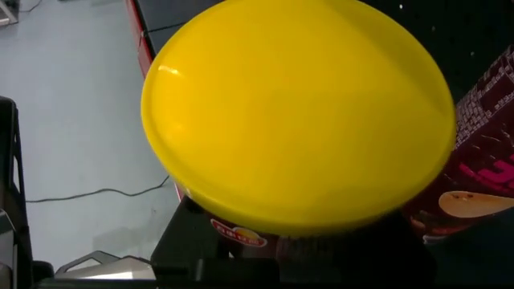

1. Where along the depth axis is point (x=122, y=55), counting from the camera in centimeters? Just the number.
171
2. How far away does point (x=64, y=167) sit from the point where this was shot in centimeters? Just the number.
128
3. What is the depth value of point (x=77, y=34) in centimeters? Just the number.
180
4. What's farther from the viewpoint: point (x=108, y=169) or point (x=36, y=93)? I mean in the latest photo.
point (x=36, y=93)
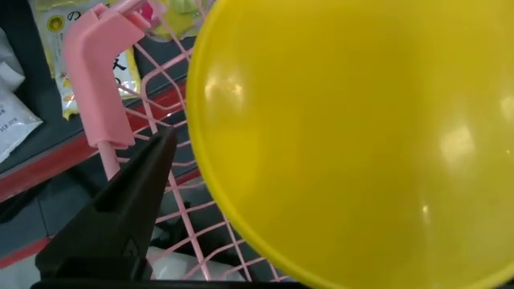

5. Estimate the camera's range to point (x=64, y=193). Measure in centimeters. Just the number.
84
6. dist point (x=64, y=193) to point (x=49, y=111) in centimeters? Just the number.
56
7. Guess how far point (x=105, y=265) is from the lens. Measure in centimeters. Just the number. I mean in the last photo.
6
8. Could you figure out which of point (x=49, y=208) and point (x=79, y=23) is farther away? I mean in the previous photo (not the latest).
point (x=79, y=23)
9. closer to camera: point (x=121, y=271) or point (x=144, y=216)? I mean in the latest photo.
point (x=121, y=271)
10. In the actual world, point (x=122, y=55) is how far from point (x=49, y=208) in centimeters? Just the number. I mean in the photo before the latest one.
102
